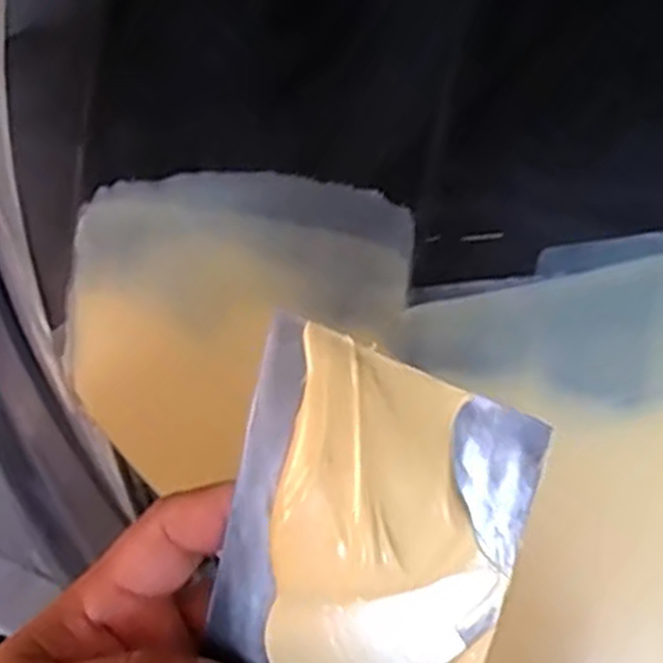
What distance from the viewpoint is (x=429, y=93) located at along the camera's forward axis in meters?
0.417

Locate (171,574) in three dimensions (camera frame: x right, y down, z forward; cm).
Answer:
(-4.5, 6.8, 23.4)

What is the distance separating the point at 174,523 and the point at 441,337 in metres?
0.184

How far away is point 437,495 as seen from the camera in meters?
0.209

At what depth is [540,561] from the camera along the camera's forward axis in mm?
356

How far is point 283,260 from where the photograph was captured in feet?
1.311

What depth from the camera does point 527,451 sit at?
214 millimetres

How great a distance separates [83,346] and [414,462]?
247 mm

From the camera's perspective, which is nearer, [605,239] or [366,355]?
[366,355]

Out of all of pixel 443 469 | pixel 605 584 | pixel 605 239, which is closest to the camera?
pixel 443 469

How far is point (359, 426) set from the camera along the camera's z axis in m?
0.208

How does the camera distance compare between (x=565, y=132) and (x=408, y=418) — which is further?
(x=565, y=132)

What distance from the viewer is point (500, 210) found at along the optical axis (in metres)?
0.393

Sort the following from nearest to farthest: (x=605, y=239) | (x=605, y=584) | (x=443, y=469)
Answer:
(x=443, y=469), (x=605, y=584), (x=605, y=239)

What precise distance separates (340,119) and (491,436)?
9.76 inches

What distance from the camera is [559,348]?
371 mm

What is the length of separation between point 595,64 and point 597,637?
25.6 cm

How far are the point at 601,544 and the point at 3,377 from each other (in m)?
0.510

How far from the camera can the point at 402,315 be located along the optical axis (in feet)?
1.271

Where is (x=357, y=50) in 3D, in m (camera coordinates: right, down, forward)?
(0.012, -0.139, 0.431)

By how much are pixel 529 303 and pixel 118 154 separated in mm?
212

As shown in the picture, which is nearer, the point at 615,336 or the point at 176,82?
the point at 615,336

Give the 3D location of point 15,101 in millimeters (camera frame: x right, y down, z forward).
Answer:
(-180, -131, 484)
